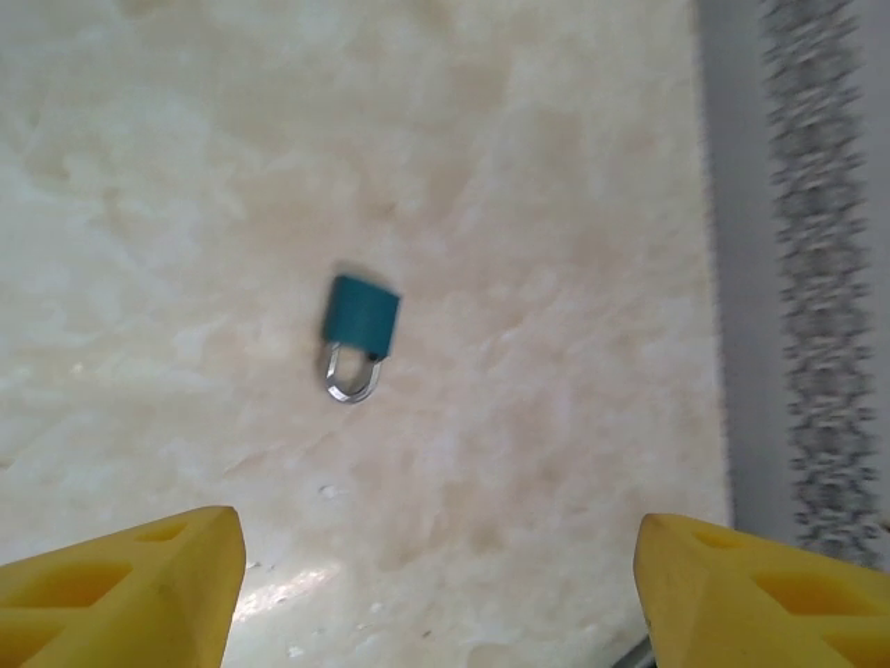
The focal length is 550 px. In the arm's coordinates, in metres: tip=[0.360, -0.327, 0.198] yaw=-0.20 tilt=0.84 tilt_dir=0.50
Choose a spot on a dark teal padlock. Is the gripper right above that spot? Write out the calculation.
Dark teal padlock: at (363, 309)
Where the gripper would land: (162, 433)
Error right in the picture ≈ 0.089 m
Error up in the picture ≈ 0.057 m
Picture right, in the arm's axes = (cos(yaw), sin(yaw)) = (cos(-0.20), sin(-0.20)) = (0.980, -0.199)
Picture up, in the arm's axes = (-sin(yaw), cos(yaw)) = (0.199, 0.980)
Move = error right × picture right + error up × picture up = 0.089 × (0.980, -0.199) + 0.057 × (0.199, 0.980) = (0.099, 0.038) m
New position = tip + move = (0.360, -0.327) + (0.099, 0.038) = (0.459, -0.289) m
Distance to move = √(0.099² + 0.038²) = 0.106 m
Lined up (within 0.02 m)? 0.106 ≥ 0.02, so no
